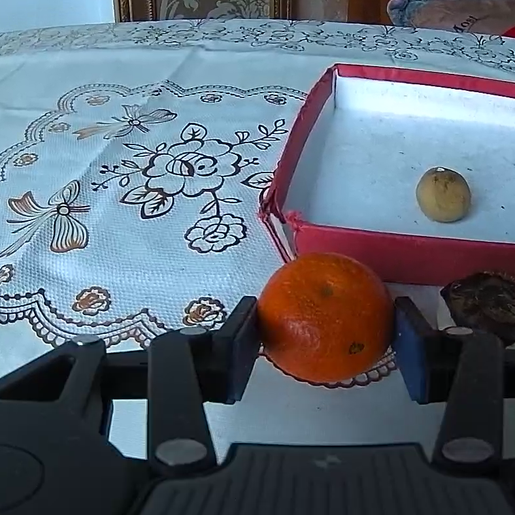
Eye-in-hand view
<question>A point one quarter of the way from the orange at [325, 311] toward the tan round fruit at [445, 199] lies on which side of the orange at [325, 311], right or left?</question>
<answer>right</answer>
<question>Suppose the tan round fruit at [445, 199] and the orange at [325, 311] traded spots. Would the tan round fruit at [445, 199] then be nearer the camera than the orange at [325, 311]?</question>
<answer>yes</answer>
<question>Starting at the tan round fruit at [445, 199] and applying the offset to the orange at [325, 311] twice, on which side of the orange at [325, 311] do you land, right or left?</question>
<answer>left</answer>
